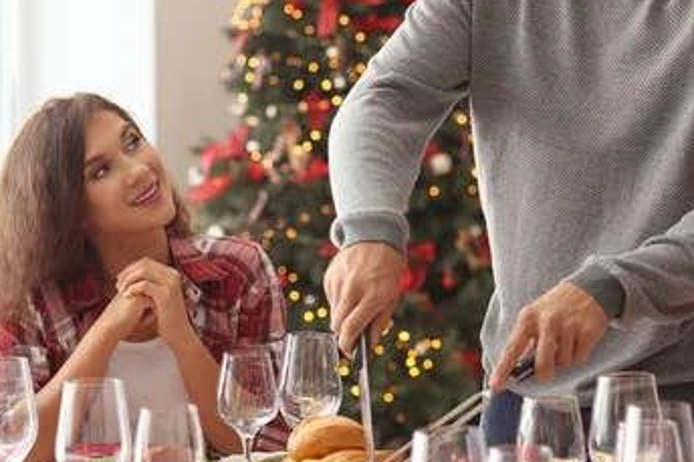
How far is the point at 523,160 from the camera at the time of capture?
2767 mm

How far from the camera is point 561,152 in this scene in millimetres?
2722

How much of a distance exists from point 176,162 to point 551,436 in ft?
12.3

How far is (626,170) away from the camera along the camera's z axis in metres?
2.68

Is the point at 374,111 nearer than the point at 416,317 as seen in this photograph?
Yes

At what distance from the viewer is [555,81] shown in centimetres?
275

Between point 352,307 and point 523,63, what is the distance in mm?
579

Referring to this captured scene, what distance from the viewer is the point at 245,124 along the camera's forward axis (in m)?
5.37

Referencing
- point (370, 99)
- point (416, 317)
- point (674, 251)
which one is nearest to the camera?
point (674, 251)

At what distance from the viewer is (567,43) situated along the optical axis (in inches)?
108

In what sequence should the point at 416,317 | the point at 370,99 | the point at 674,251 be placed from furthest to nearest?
1. the point at 416,317
2. the point at 370,99
3. the point at 674,251

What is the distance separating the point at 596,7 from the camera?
8.99 feet

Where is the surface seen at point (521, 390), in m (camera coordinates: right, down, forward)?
(0.27, 0.25, 2.76)

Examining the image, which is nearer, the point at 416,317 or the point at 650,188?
the point at 650,188

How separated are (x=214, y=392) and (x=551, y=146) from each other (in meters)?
0.72

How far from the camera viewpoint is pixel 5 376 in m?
2.24

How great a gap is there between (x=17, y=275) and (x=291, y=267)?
2059 mm

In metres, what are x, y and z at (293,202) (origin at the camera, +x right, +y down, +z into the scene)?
(-0.15, -0.08, 5.10)

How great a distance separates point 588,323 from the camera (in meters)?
2.28

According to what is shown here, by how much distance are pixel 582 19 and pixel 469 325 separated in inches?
97.1

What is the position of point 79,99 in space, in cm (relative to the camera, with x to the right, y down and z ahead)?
(-48, -24, 322)

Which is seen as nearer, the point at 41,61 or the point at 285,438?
the point at 285,438

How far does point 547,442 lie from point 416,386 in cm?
311
